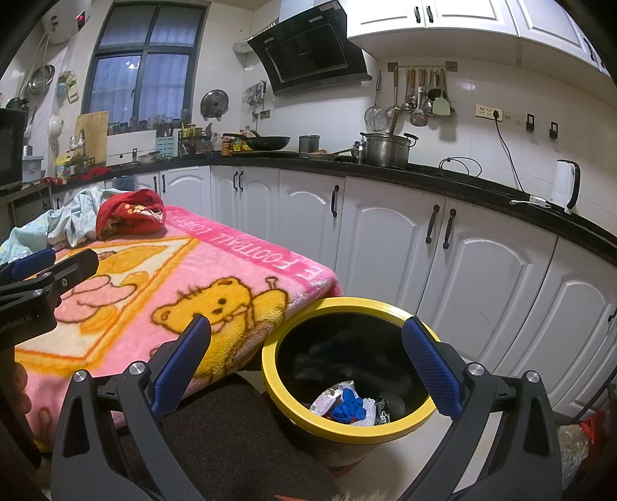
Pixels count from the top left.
Is the point at (x=404, y=189) nearer the camera than the point at (x=143, y=379) is? Yes or no?
no
What depth does the camera see the point at (x=297, y=261) at? Measure in centimeters. No need to be exact.
I'd estimate 46 centimetres.
Tell me: the point at (x=145, y=190) or the point at (x=493, y=145), which is nearer the camera?
The point at (x=145, y=190) is closer.
distance from camera to the point at (x=292, y=89)? Measure in centimeters. No need to be exact.
Estimated at 151 centimetres.
